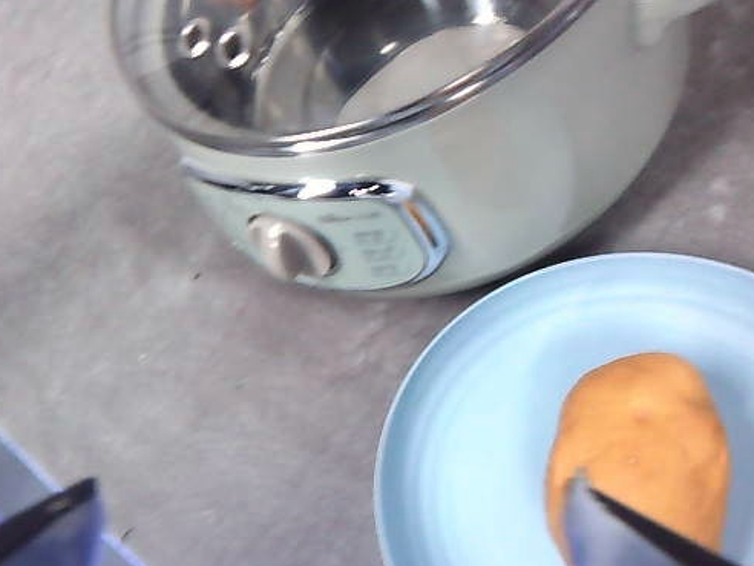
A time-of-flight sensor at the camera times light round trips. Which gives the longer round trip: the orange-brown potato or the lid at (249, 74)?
the lid

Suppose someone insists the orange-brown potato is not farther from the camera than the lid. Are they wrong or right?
right

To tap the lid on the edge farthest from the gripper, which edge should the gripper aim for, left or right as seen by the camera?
left

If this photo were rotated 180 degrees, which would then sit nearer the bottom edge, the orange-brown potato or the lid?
the lid

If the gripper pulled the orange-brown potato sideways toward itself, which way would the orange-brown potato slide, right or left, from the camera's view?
left

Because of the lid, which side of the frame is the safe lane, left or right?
right

